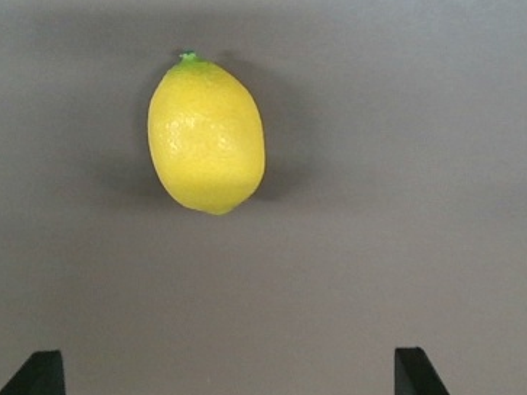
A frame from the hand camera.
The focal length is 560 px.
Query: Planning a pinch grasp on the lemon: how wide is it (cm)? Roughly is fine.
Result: 6 cm
